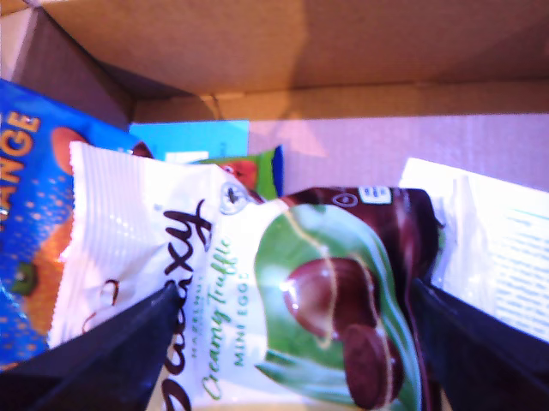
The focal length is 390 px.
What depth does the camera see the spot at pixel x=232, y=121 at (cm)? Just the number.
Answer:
18.6
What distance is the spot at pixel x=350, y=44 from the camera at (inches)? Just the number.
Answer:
6.1
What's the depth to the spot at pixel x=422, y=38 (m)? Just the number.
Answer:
0.148
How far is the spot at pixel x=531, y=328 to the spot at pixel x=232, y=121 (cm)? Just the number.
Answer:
14.9
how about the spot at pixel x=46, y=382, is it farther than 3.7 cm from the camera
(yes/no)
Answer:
Yes
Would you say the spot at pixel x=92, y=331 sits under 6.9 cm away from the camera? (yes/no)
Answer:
No
